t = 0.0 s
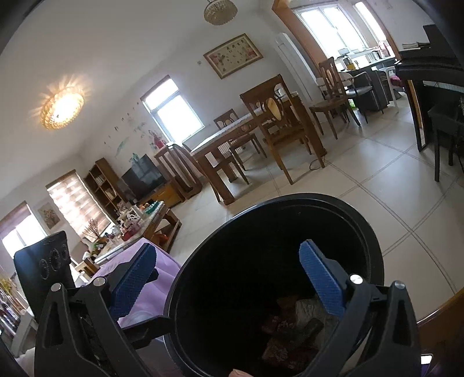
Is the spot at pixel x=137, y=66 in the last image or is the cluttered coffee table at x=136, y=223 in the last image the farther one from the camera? spot at pixel x=137, y=66 in the last image
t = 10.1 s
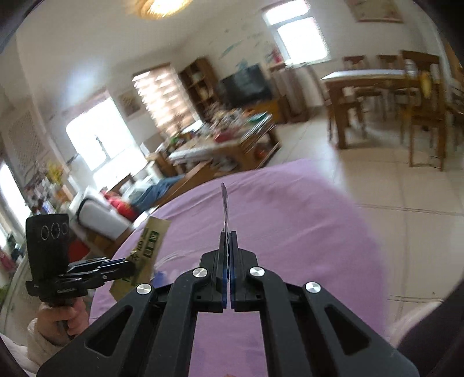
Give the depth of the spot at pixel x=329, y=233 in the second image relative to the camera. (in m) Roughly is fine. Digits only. 0.2
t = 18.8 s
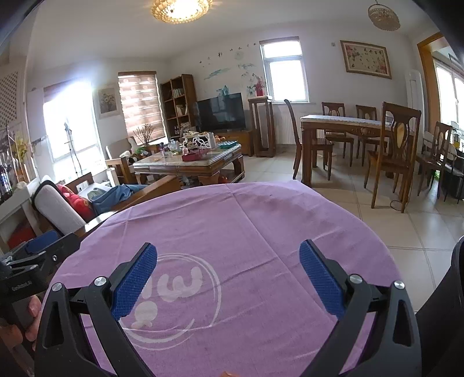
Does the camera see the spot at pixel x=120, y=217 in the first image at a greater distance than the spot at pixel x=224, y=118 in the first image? no
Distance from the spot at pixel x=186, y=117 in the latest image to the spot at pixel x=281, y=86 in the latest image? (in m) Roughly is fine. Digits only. 2.3
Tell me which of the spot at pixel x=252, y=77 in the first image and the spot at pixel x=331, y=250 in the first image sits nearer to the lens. spot at pixel x=331, y=250 in the first image
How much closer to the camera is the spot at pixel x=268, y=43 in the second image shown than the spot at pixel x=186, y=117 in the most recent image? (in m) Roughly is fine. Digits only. 1.5
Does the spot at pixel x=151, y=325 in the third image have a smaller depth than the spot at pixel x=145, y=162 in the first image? yes
